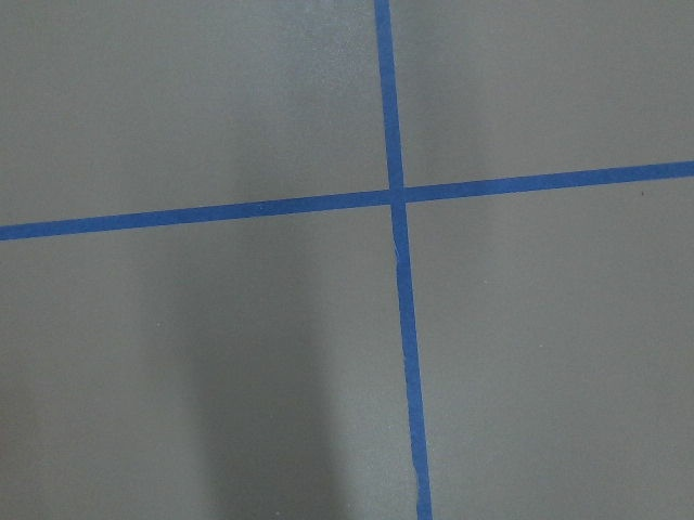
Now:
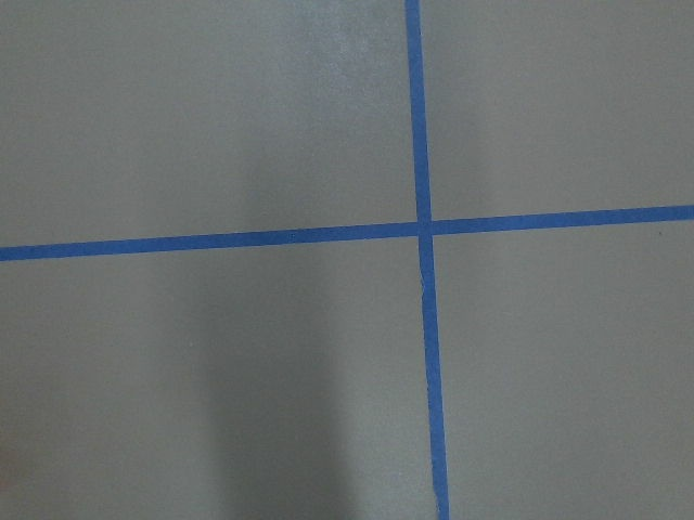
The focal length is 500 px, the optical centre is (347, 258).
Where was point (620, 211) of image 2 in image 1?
[600, 172]
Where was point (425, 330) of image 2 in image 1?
[401, 302]
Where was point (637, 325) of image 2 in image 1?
[620, 290]
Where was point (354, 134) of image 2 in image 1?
[322, 101]
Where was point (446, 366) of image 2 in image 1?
[423, 338]
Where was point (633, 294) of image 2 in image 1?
[616, 257]
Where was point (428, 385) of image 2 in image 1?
[406, 357]
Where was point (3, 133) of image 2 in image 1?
out of view
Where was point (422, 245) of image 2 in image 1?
[395, 213]
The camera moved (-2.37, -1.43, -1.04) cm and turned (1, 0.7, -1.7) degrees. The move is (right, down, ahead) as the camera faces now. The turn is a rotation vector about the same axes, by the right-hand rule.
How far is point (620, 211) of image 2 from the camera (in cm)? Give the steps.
In image 1: (600, 172)
Lens distortion: small
With the camera's turn undone = (600, 172) rotated by (-1, -0.7, 1.7) degrees = (594, 189)
Parallax in x = 594 - 620 = -26 px
Pixels from centre = 594 - 347 = 247 px
Depth = (focal length * move right - pixels from centre * move ahead) / parallax = (500 * (-2.37) - 247 * (-1.04)) / (-26) = (-1185 - (-256.88)) / (-26) = -928.12 / (-26) = 35.7 cm
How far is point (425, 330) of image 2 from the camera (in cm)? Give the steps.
In image 1: (401, 302)
Lens distortion: small
With the camera's turn undone = (401, 302) rotated by (-1, -0.7, 1.7) degrees = (393, 312)
Parallax in x = 393 - 425 = -32 px
Pixels from centre = 393 - 347 = 46 px
Depth = (focal length * move right - pixels from centre * move ahead) / parallax = (500 * (-2.37) - 46 * (-1.04)) / (-32) = (-1185 - (-47.84)) / (-32) = -1137.16 / (-32) = 35.5 cm
